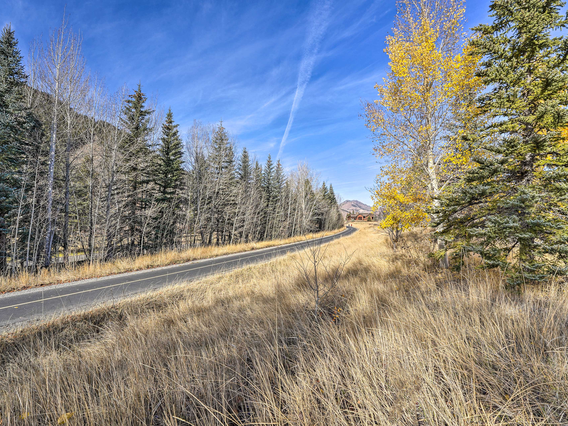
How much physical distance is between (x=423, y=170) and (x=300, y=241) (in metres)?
19.3

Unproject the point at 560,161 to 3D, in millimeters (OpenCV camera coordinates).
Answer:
(4853, -906, 4120)

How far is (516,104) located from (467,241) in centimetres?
289

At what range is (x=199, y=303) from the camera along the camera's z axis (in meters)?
5.55

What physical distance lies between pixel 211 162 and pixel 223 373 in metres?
21.1

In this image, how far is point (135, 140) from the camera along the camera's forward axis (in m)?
14.8

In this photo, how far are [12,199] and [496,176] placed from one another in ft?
60.2

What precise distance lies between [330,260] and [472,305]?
23.0 ft

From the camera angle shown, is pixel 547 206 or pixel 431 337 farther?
pixel 547 206

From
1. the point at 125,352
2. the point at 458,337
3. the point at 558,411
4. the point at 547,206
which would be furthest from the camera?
the point at 547,206

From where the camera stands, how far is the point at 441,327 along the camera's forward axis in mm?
2565

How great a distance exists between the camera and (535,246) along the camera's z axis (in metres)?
4.13

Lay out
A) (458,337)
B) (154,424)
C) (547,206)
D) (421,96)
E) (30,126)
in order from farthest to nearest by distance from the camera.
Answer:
(30,126) > (421,96) > (547,206) > (458,337) > (154,424)

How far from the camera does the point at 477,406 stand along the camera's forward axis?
4.82 ft

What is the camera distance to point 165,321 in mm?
4528

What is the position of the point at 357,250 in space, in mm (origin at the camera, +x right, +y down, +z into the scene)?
(4418, 2319, 13781)

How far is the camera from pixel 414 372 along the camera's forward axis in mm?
1874

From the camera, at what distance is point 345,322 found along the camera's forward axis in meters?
3.22

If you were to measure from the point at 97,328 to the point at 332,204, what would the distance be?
173 feet

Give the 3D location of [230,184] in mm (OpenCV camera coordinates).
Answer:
(-6070, -3185, 24410)

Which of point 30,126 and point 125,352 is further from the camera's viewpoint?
point 30,126

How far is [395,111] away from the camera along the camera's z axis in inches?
321
